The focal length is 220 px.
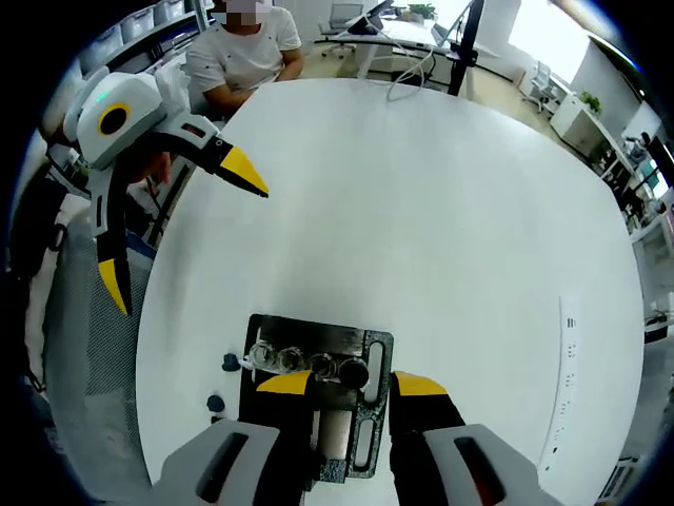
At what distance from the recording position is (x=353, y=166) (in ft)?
0.890

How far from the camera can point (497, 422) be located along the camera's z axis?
0.162 metres

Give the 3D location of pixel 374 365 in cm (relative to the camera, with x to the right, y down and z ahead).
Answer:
(2.4, 9.0, 18.9)

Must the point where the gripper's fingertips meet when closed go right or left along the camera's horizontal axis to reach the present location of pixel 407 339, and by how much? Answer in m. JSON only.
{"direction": "right", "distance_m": 0.052}

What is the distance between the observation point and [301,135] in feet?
0.974

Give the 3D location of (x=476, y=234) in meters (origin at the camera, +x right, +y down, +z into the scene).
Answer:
(0.157, -0.039, 0.239)

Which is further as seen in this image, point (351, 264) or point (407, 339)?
point (351, 264)

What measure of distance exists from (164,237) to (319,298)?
9.77 inches

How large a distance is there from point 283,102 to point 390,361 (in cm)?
46.9

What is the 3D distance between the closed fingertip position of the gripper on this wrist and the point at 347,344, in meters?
0.032

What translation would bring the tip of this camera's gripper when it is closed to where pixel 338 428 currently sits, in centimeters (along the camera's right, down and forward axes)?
(-1.2, 7.2, 2.3)

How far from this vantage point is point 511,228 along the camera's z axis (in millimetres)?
244

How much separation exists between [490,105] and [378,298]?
3.083 metres

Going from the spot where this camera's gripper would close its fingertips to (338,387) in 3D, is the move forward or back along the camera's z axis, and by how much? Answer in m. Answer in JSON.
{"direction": "forward", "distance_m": 0.021}

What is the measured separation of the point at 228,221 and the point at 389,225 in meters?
0.194

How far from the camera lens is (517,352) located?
0.620 ft

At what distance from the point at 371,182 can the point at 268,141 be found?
0.183m

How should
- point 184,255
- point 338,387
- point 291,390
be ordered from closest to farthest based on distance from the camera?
point 291,390 → point 338,387 → point 184,255

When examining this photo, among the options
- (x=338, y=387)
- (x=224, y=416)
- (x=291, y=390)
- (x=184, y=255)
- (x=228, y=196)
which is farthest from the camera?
(x=228, y=196)

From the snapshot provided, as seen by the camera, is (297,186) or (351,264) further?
(297,186)

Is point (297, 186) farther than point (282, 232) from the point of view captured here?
Yes

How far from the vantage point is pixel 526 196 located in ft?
0.873

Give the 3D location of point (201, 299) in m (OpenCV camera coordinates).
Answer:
(-0.165, 0.038, 0.210)

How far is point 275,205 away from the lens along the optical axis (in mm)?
250

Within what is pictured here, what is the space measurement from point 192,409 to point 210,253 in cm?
18.8

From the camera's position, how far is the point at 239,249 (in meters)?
0.230

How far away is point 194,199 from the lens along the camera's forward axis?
0.258 metres
